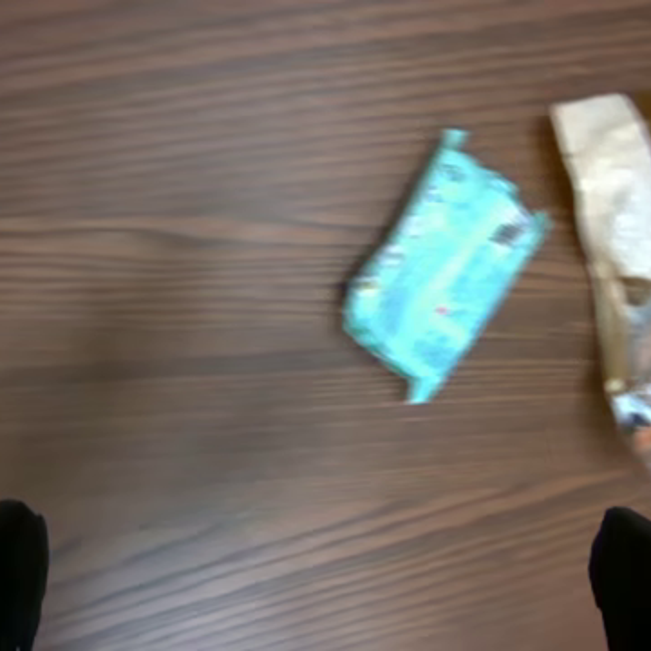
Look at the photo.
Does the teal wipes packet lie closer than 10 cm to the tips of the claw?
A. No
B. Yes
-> A.
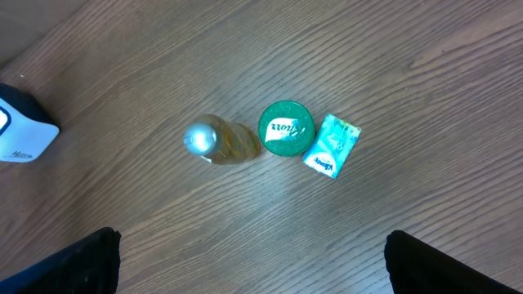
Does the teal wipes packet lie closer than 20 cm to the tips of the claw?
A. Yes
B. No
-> B.
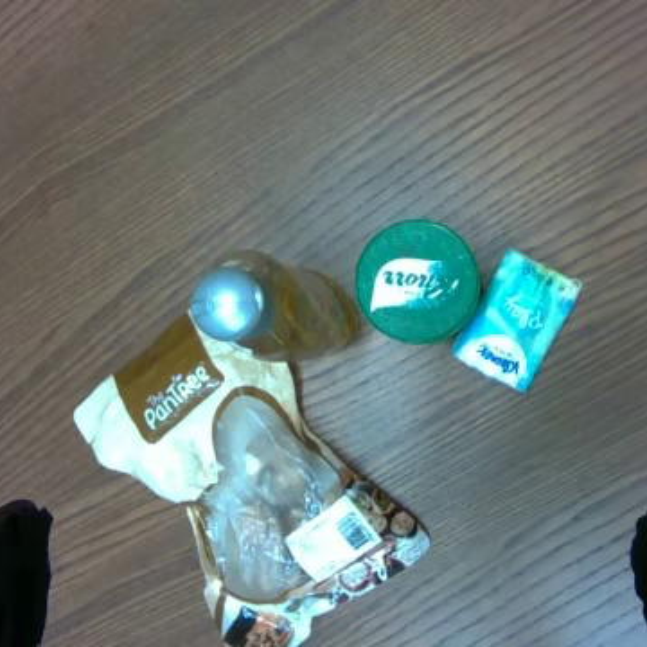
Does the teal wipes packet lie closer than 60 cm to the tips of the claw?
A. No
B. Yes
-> B.
